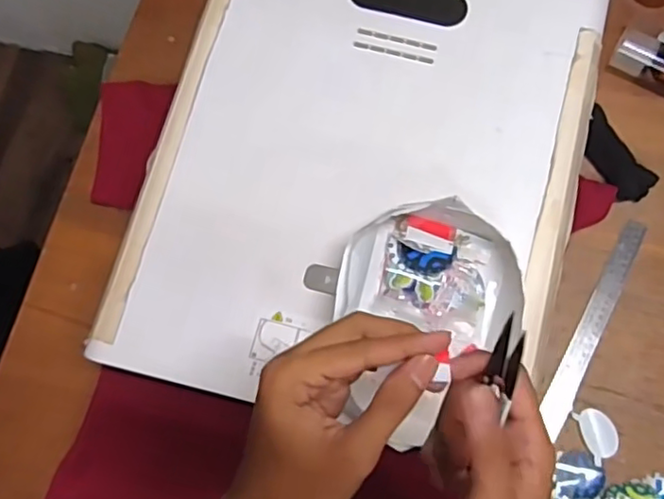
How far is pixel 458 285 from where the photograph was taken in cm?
55.1

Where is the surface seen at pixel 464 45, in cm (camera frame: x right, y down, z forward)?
(13.4, -20.6, 61.4)

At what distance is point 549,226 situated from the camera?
0.568 metres

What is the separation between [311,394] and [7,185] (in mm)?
1652

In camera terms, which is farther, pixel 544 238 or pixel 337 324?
pixel 544 238

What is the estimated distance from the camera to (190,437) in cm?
63.7

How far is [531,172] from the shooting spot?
0.580 m

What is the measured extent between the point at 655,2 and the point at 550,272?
0.468 meters

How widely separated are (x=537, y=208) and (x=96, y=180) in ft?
1.739

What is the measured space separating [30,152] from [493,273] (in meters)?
1.558

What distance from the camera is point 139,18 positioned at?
828 mm

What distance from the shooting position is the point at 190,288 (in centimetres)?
58.1

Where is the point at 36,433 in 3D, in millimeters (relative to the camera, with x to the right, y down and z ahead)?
(-334, 209, 733)

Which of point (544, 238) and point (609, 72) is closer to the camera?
point (544, 238)

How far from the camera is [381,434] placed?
0.324 metres

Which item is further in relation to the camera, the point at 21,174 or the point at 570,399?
the point at 21,174

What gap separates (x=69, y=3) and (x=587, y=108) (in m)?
1.668

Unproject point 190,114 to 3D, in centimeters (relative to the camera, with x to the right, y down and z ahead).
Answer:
(-13.8, -13.3, 61.8)

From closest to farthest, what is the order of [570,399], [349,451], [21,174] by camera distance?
[349,451] < [570,399] < [21,174]

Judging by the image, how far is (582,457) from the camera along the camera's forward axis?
677 mm

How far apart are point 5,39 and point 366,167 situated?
164.7 centimetres

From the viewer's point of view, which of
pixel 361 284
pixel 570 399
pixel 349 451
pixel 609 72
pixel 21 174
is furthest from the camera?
pixel 21 174

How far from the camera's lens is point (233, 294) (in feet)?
1.893
